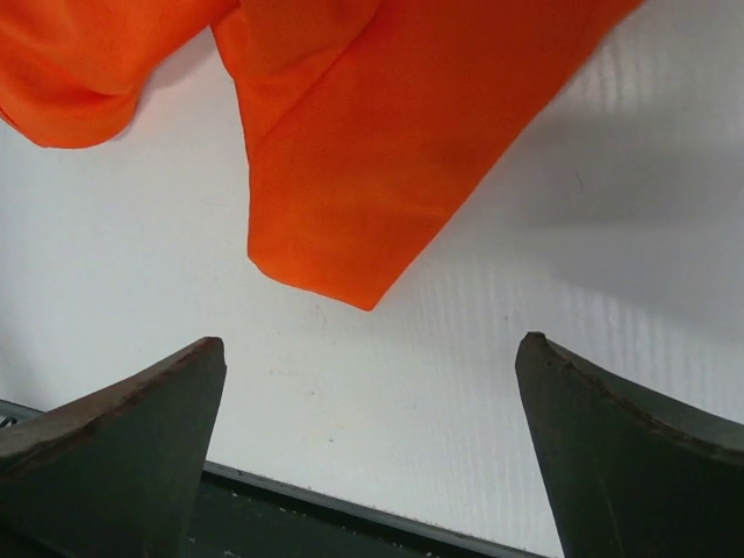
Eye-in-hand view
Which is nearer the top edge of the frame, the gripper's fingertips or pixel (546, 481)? the gripper's fingertips
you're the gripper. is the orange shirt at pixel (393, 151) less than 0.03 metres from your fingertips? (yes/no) no
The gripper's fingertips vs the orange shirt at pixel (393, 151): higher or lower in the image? lower
